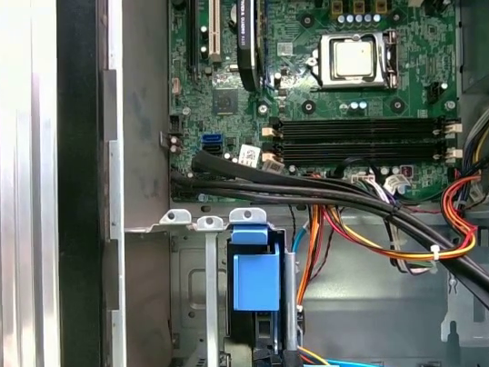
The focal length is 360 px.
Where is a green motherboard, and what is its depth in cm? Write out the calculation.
Pixel: (212, 102)
Opposite edges: (172, 88), (456, 88)
Apparent size = 456 − 172 = 284 px
Actual size ≈ 24.4 cm
Distance = focal length × actual size / apparent size = 360 × 24.4 / 284 = 30.9 cm
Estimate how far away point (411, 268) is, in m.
0.278
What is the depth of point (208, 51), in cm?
30.8
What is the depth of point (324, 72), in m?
0.303
